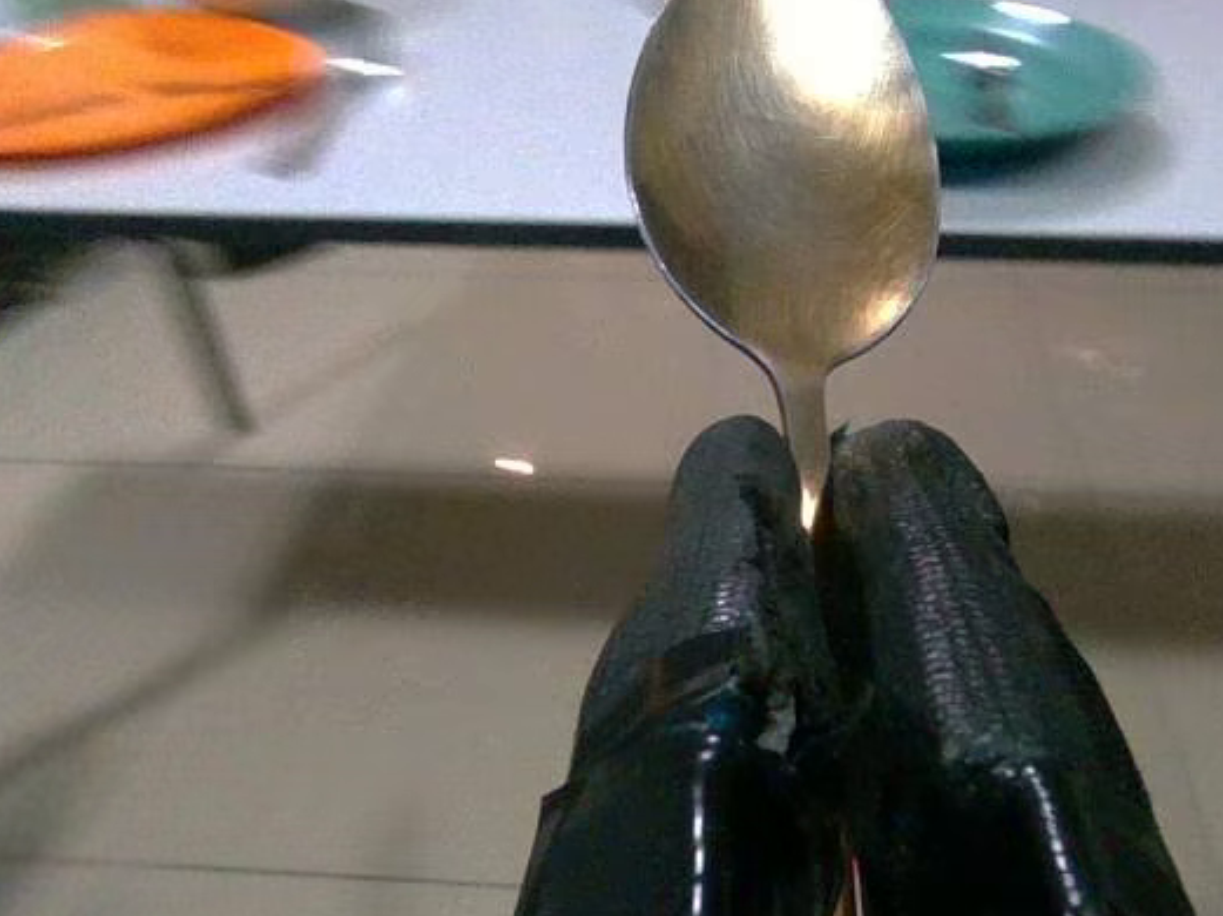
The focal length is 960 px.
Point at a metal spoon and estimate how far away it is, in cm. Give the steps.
Pixel: (785, 151)
Endpoints: (669, 277), (925, 107)
Span in the image = √((925 - 669)² + (277 - 107)²) = 307 px
Real span ≈ 3.7 cm
Depth = focal length · real span / span in the image = 960 · 3.7 / 307 = 11.6 cm
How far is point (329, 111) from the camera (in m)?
0.49
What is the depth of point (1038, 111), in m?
0.45
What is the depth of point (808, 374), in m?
0.11
